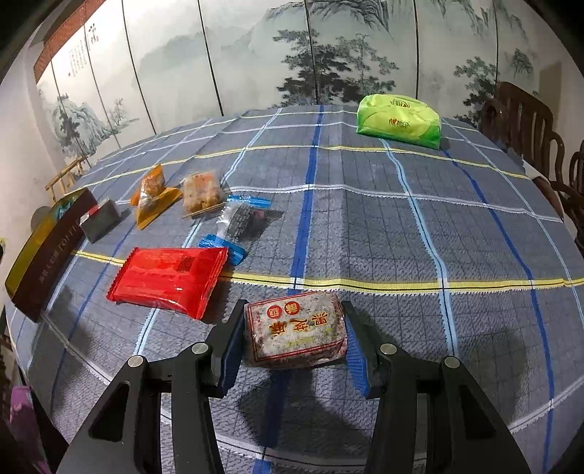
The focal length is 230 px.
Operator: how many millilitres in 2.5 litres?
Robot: 2.5 litres is 2500 millilitres.
Operator: Determine whether the point at x=295, y=328 is positioned farther from the camera than point x=371, y=344. (Y/N)
Robot: Y
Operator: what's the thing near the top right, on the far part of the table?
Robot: a green and yellow packet
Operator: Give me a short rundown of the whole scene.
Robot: A black two-finger gripper is at a packet with reddish-orange pictures on it, over a table covered in a grey-blue striped cloth. More packets in red, orange, blue and green are scattered around the cloth, with an open box at the left edge. Behind the table are wooden chairs and pale panels painted with trees and mountains.
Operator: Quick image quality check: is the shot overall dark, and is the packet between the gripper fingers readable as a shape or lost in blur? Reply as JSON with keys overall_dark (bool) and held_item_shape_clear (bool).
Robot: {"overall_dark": false, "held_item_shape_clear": true}
Operator: For this image, determine the depth of point x=250, y=243. Give it in metres.
Robot: Close to 0.178 metres.
